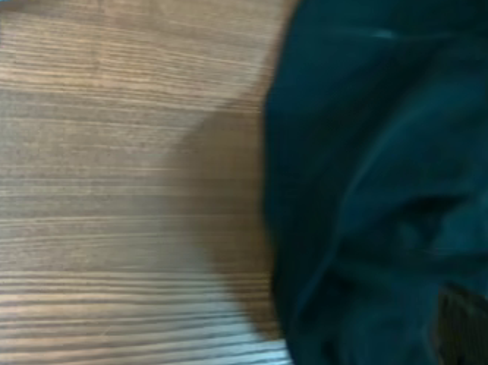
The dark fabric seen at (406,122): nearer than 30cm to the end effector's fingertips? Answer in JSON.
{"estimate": false}
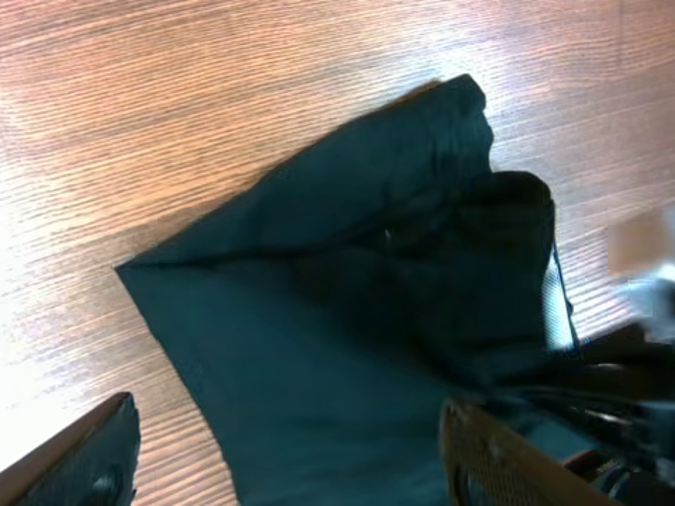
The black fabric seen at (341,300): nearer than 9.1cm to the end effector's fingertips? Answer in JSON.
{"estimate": false}
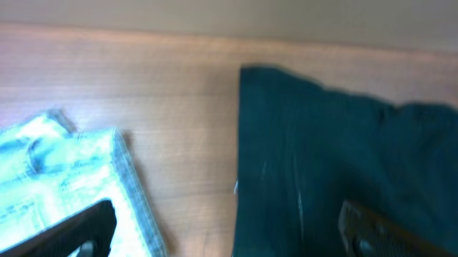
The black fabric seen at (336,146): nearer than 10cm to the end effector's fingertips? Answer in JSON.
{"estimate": false}
